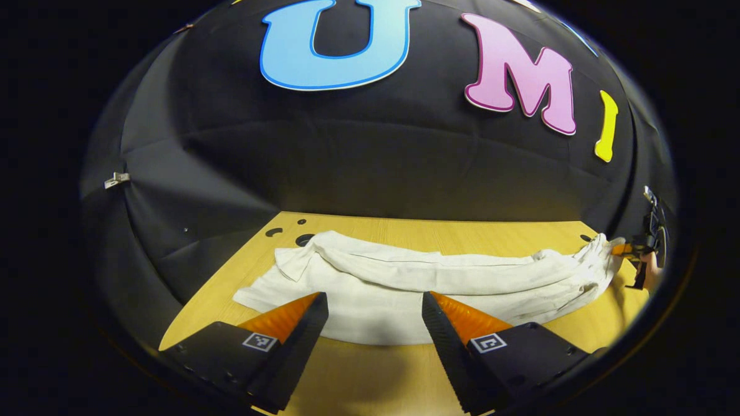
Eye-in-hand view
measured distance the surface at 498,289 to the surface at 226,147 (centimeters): 67.2
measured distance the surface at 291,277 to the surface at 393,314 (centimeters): 17.6
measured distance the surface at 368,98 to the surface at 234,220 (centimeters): 52.6
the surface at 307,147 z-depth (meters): 0.388
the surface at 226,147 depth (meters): 0.385
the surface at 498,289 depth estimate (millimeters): 254
